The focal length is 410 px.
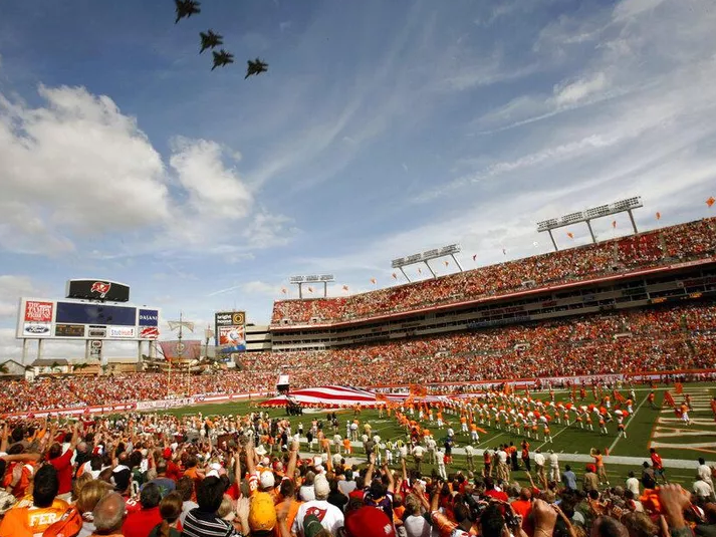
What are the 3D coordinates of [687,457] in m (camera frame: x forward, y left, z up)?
(14.99, -12.02, -6.93)

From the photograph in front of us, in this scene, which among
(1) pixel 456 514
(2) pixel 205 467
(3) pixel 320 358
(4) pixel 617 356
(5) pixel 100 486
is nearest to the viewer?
(5) pixel 100 486

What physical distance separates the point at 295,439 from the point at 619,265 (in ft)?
176

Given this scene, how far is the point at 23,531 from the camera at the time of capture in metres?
3.67

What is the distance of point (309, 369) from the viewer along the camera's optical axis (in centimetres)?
6482

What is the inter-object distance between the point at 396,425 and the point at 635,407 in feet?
48.7

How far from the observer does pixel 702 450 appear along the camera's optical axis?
15.7 meters

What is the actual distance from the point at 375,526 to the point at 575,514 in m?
5.13

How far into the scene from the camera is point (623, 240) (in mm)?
53343

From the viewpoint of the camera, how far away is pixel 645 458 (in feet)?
50.5

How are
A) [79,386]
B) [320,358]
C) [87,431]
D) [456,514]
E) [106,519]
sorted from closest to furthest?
[106,519]
[456,514]
[87,431]
[79,386]
[320,358]

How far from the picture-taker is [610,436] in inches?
752

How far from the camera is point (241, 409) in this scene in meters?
39.7

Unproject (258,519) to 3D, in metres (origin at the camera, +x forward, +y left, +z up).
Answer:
(2.87, 0.71, -1.81)

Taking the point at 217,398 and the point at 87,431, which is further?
the point at 217,398

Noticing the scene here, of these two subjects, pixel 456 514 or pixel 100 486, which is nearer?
pixel 100 486

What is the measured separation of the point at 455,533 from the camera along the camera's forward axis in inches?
158

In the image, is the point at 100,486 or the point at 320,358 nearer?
the point at 100,486

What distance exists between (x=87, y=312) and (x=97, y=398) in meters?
18.3

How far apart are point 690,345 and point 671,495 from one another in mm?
43648

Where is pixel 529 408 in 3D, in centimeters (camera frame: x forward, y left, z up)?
(2615, -1100, -901)

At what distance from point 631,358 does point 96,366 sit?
231 feet

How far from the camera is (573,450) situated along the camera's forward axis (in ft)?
57.2
